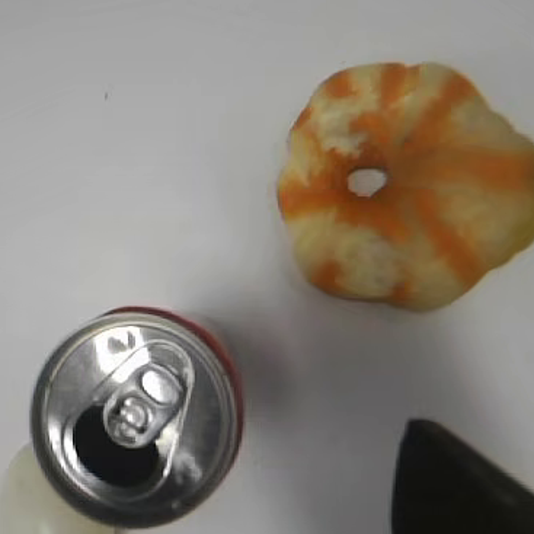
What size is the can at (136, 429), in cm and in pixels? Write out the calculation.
True size ≈ 5.6 cm
Edge pixels: (136, 307), (136, 527)
Size in pixels = 527 - 307 = 220 px
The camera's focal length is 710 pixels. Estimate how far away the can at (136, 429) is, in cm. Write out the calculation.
Depth = focal length × true size / size in pixels = 710 × 5.6 / 220 = 18.1 cm
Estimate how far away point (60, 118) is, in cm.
34.0
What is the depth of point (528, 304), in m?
0.314
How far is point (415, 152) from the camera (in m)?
0.288
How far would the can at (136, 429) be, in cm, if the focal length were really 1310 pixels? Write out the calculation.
Depth = focal length × true size / size in pixels = 1310 × 5.6 / 220 = 33.3 cm
